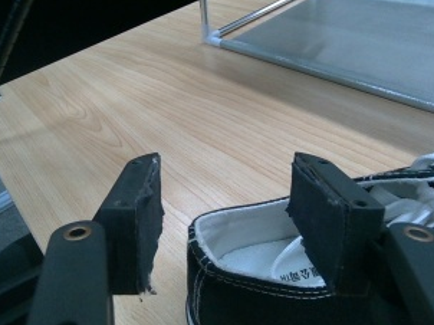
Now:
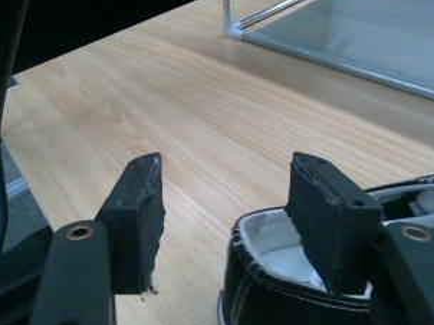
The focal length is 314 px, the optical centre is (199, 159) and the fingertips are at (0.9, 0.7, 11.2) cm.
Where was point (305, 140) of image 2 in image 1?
[277, 143]
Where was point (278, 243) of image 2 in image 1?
[242, 241]
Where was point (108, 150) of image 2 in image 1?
[89, 158]
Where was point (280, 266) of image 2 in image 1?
[245, 263]
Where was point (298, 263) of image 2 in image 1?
[263, 260]
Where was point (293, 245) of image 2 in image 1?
[260, 242]
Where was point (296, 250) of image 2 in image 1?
[262, 248]
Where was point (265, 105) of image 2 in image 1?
[240, 110]
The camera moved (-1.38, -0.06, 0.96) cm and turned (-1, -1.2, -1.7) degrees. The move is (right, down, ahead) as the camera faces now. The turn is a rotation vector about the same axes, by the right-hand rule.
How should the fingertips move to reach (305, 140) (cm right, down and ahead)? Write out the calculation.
Match in image 1: (277, 143)
Lens distortion: small
Without the rotation = (277, 143) rotated by (1, 1.2, 1.7) degrees = (285, 140)
Parallax in x = 285 − 305 = -20 px
Pixels from centre = 285 − 199 = 86 px
Depth = (focal length × move right − pixels from centre × move ahead) ÷ parallax = (314 × (-1.38) − 86 × 0.96) ÷ (-20) = (-433.32 − 82.56) ÷ (-20) = -515.88 ÷ (-20) = 25.8 cm
Right of the camera = (x − centre x) × depth ÷ focal length = (305 − 199) × 25.8 ÷ 314 = 8.7 cm
Down from the camera = (y − centre y) × depth ÷ focal length = (140 − 159) × 25.8 ÷ 314 = -1.6 cm
From the fingertips = (right, down, depth) − fingertips = (8.7, -1.6, 25.8) − (0.9, 0.7, 11.2) = (7.8, -2.3, 14.6) cm
Would the fingertips close on that exact spot? no
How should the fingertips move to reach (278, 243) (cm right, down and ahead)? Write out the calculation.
Match in image 1: (242, 241)
Lens distortion: small
Without the rotation = (242, 241) rotated by (1, 1.2, 1.7) degrees = (246, 237)
Parallax in x = 246 − 278 = -32 px
Pixels from centre = 246 − 199 = 47 px
Depth = (focal length × move right − pixels from centre × move ahead) ÷ parallax = (314 × (-1.38) − 47 × 0.96) ÷ (-32) = (-433.32 − 45.12) ÷ (-32) = -478.44 ÷ (-32) = 15.0 cm
Right of the camera = (x − centre x) × depth ÷ focal length = (278 − 199) × 15.0 ÷ 314 = 3.8 cm
Down from the camera = (y − centre y) × depth ÷ focal length = (243 − 159) × 15.0 ÷ 314 = 4.0 cm
From the fingertips = (right, down, depth) − fingertips = (3.8, 4.0, 15.0) − (0.9, 0.7, 11.2) = (2.9, 3.3, 3.8) cm
Would the fingertips close on that exact spot? no
